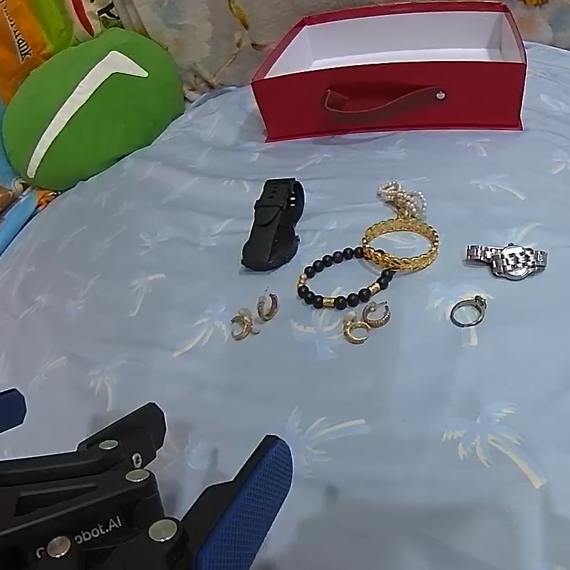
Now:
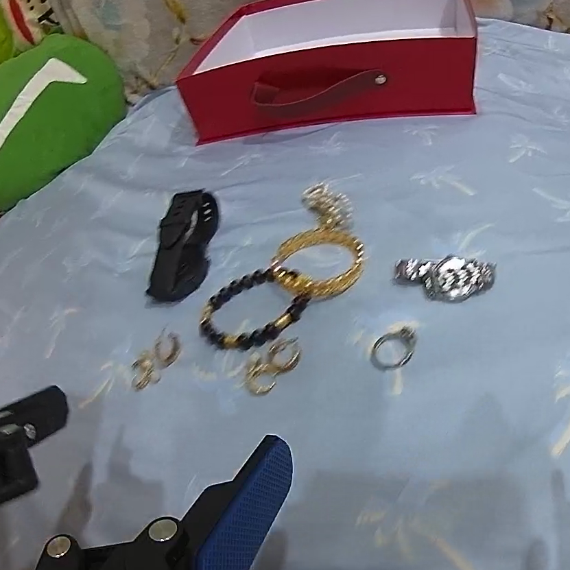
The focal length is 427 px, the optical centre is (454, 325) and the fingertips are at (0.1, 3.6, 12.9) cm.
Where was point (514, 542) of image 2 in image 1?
[565, 456]
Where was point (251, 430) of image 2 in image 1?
[349, 371]
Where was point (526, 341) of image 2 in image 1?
out of view
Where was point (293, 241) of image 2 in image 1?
[377, 227]
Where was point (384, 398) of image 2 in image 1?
[462, 347]
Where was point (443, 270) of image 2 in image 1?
[506, 255]
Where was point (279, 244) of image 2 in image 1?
[365, 229]
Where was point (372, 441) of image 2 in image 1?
[452, 379]
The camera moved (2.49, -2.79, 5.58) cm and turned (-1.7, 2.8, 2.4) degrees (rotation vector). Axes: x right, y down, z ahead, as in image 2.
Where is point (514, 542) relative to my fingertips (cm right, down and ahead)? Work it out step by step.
In image 1: (565, 456)
Lens distortion: too large to triangulate
Depth ≈ 15.1 cm
Right of the camera ≈ 2.4 cm
Down from the camera ≈ 8.5 cm
From the fingertips = (right, down, depth) - fingertips = (2.4, 8.5, 15.1) - (0.1, 3.6, 12.9) = (2.3, 4.9, 2.2) cm
Between the fingers? no
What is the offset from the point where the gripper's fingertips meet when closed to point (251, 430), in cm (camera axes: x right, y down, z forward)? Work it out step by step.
In image 1: (349, 371)
Lens distortion: too large to triangulate
Depth ≈ 18.0 cm
Right of the camera ≈ -9.5 cm
Down from the camera ≈ 4.9 cm
From the fingertips = (right, down, depth) - fingertips = (-9.5, 4.9, 18.0) - (0.1, 3.6, 12.9) = (-9.6, 1.3, 5.1) cm
Between the fingers? no
